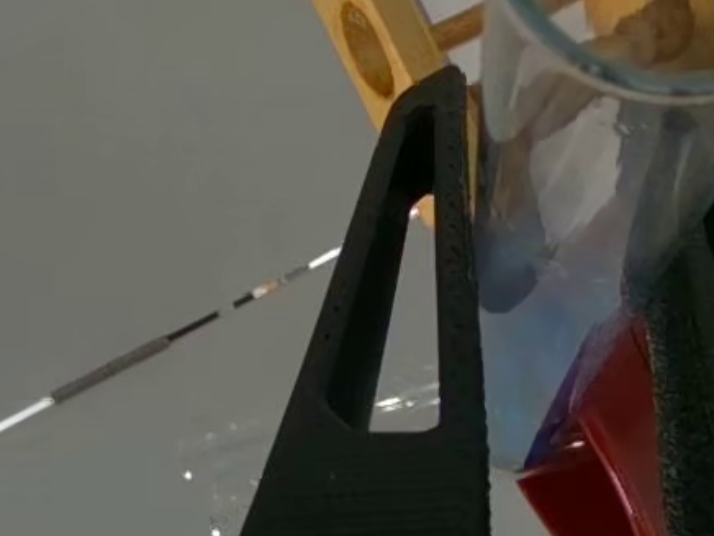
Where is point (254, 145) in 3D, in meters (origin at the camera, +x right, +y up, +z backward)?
(-0.040, 0.050, -0.425)

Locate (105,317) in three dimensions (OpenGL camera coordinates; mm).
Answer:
(-93, -17, -415)

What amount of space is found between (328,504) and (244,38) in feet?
1.196

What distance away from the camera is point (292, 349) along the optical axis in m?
0.428

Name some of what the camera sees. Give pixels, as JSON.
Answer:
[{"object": "tube", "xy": [603, 133]}]

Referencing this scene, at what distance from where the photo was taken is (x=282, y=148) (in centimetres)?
42.7

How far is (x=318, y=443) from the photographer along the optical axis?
3.31 inches

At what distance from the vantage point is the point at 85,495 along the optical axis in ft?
1.358

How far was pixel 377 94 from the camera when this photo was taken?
23.0 cm

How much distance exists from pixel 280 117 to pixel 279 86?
0.042ft

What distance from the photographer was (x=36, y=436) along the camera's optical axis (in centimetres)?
41.1

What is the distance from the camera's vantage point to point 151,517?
41.8cm

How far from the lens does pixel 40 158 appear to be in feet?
1.345
